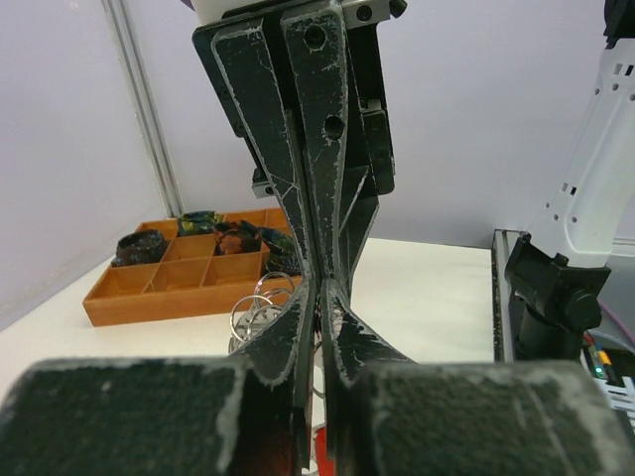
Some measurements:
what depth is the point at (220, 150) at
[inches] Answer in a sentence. Seen from the camera, the point at (220, 150) lies at a depth of 33.2 in.
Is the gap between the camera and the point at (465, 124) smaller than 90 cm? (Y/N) Y
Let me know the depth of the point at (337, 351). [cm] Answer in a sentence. The camera sees the point at (337, 351) at a depth of 8.2 cm.
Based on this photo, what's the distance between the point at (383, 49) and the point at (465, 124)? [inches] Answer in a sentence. In the real scene, the point at (383, 49) and the point at (465, 124) are separated by 7.5 in, point to point.
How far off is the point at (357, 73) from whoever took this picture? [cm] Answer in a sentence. The point at (357, 73) appears at a camera distance of 17.4 cm.
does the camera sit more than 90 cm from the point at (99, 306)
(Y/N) N
